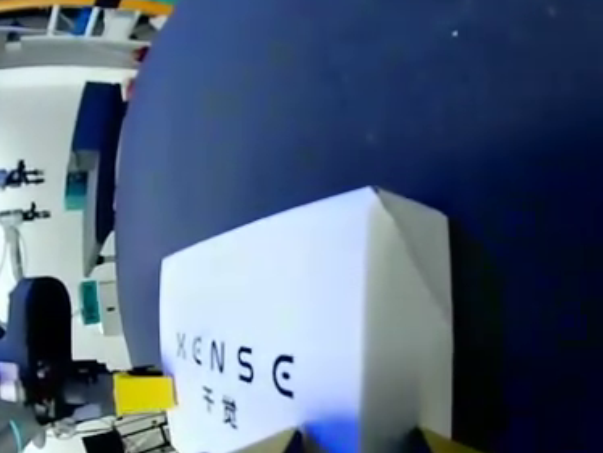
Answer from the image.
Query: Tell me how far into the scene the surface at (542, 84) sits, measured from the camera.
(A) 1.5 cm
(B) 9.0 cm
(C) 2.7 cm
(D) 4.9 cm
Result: B
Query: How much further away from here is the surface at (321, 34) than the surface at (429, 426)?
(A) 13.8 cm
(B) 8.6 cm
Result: B
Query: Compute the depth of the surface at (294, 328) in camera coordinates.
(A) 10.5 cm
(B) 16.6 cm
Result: A
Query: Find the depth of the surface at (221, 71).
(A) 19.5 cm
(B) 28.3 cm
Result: B
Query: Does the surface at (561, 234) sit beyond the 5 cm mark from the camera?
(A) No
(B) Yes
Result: B
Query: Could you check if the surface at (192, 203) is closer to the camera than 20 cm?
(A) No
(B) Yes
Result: A
